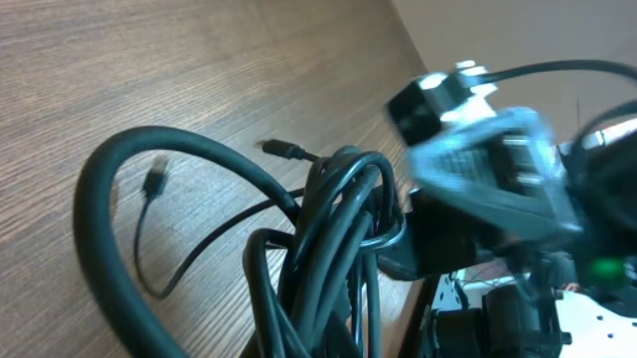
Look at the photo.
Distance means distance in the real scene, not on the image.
The distance of the point at (307, 30) from the point at (221, 89) is about 215 mm.
Looking through the camera, the point at (45, 318) is about 227 mm away.
Between the point at (372, 78) and the point at (159, 274), the distance is 490 mm.
The point at (384, 330) lies at roughly 478 mm from the camera.
The point at (372, 78) sits 668 mm from the camera.
